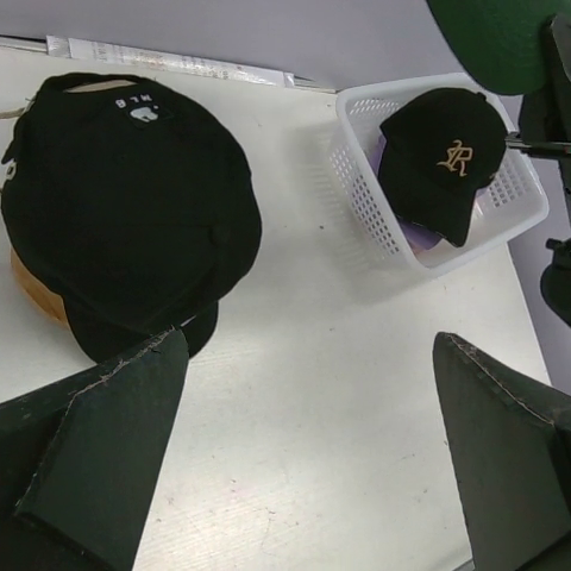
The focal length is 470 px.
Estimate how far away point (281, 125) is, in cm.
66.0
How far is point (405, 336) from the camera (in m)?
0.67
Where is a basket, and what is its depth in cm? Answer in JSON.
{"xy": [515, 202], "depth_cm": 78.2}
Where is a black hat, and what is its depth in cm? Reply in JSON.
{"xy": [129, 207], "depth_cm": 29.2}
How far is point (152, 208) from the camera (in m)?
0.30
